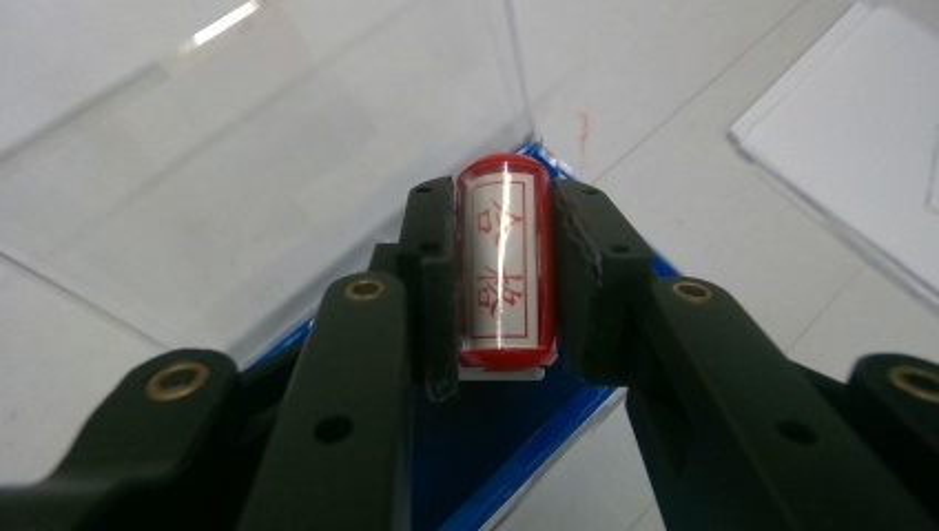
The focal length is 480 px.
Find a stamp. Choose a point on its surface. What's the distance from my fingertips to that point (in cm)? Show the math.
Where the fingertips would meet: pixel (490, 244), depth ≈ 10.8 cm
Stamp: pixel (503, 266), depth ≈ 10.4 cm
Forward = object depth - fingertip depth = 10.4 - 10.8 = -0.4 cm
Right of the fingertips ≈ 0.3 cm
Down from the fingertips ≈ 0.5 cm
Distance = sqrt(forward^2 + right^2 + down^2) = sqrt((-0.4)^2 + 0.3^2 + 0.5^2) = 0.7 cm
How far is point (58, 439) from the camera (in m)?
0.16
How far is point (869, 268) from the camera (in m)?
0.18
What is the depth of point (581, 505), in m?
0.15
